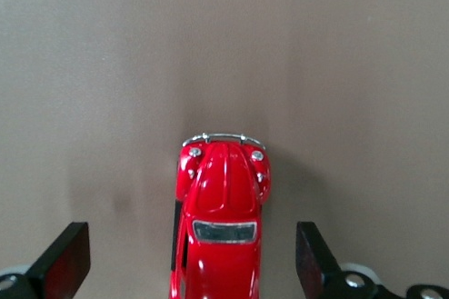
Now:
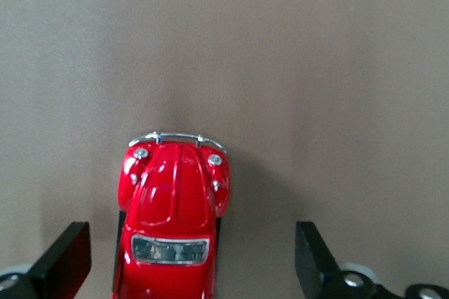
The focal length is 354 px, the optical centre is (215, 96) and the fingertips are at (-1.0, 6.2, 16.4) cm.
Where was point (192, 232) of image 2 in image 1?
[242, 217]
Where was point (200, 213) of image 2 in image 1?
[248, 200]
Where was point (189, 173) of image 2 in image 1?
[236, 167]
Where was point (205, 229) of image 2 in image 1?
[253, 214]
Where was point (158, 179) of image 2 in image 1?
[211, 173]
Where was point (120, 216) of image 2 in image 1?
[176, 205]
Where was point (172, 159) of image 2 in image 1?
[222, 156]
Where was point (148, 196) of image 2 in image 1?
[203, 188]
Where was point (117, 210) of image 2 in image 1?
[174, 199]
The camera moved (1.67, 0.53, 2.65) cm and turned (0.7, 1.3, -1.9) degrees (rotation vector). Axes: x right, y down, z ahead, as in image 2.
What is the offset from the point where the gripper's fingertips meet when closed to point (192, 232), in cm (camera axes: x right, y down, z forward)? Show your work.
Match in image 1: (242, 217)
Lens distortion: small
Without the rotation = (242, 217) rotated by (-0.7, -1.3, 1.9) degrees = (230, 222)
Shift in x = 230 - 192 = 38 px
Pixels from centre = 230 - 215 = 15 px
Depth = (focal length × move right - pixels from centre × move ahead) / shift = (354 × 1.67 - 15 × 2.65) / 38 = (591.18 - 39.75) / 38 = 551.43 / 38 = 14.5 cm
Right of the camera = (x - centre x) × depth / focal length = (192 - 215) × 14.5 / 354 = -0.9 cm
Down from the camera = (y - centre y) × depth / focal length = (232 - 96) × 14.5 / 354 = 5.6 cm
From the fingertips = (right, down, depth) - fingertips = (-0.9, 5.6, 14.5) - (-1.0, 6.2, 16.4) = (0.1, -0.6, -1.9) cm
If I closed now, would that point be between the fingertips? yes
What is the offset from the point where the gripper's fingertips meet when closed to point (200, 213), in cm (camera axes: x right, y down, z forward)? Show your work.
Match in image 1: (248, 200)
Lens distortion: small
Without the rotation = (248, 200) rotated by (-0.7, -1.3, 1.9) degrees = (236, 205)
Shift in x = 236 - 200 = 36 px
Pixels from centre = 236 - 215 = 21 px
Depth = (focal length × move right - pixels from centre × move ahead) / shift = (354 × 1.67 - 21 × 2.65) / 36 = (591.18 - 55.65) / 36 = 535.53 / 36 = 14.9 cm
Right of the camera = (x - centre x) × depth / focal length = (200 - 215) × 14.9 / 354 = -0.6 cm
Down from the camera = (y - centre y) × depth / focal length = (213 - 96) × 14.9 / 354 = 4.9 cm
From the fingertips = (right, down, depth) - fingertips = (-0.6, 4.9, 14.9) - (-1.0, 6.2, 16.4) = (0.4, -1.3, -1.5) cm
If I closed now, would that point be between the fingertips? maybe
